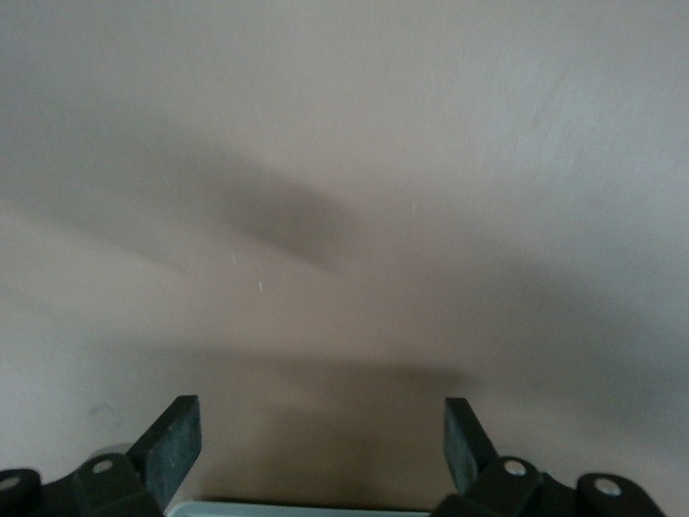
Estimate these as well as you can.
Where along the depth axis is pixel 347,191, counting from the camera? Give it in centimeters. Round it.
25 centimeters
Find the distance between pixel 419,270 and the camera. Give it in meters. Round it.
0.27 meters
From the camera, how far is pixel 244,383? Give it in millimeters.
307 millimeters
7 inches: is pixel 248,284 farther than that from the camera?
yes
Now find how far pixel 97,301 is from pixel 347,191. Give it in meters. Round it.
0.18 meters
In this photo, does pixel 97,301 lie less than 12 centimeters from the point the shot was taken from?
no
